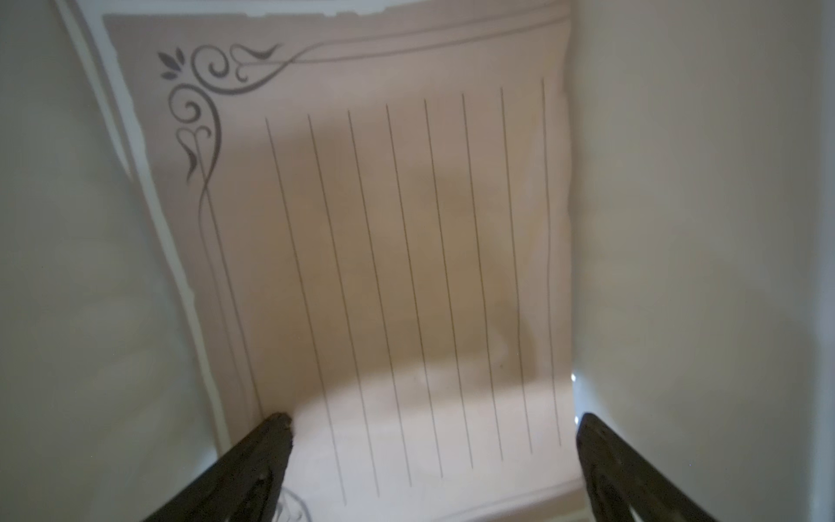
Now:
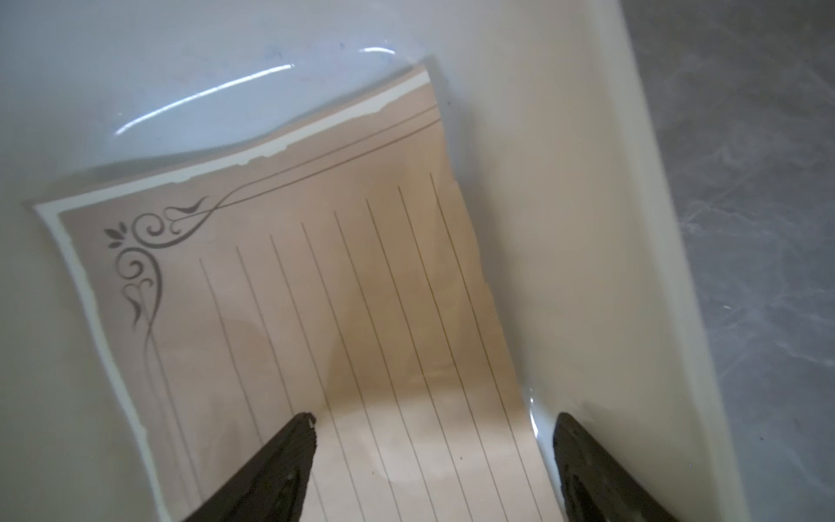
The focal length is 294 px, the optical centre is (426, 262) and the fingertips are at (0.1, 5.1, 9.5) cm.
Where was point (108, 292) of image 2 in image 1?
[158, 132]
